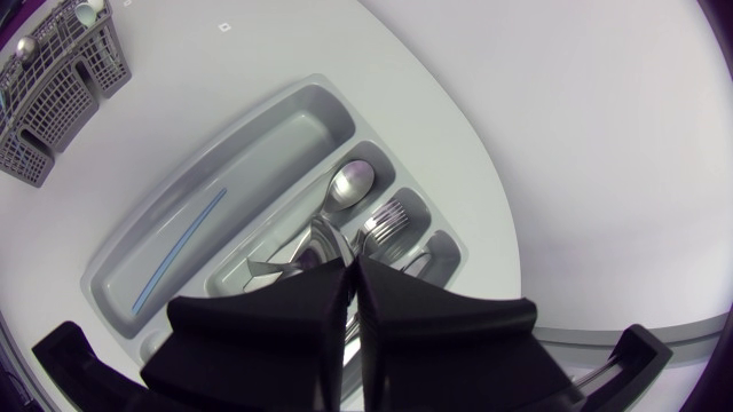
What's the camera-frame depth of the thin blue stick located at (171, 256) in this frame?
It's 20.9 cm away.
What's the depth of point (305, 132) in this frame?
It's 30.4 cm away.
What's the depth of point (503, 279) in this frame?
It's 40.2 cm away.
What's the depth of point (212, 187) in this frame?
It's 24.7 cm away.
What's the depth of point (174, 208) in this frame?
It's 22.1 cm away.
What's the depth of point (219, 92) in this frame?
It's 27.1 cm away.
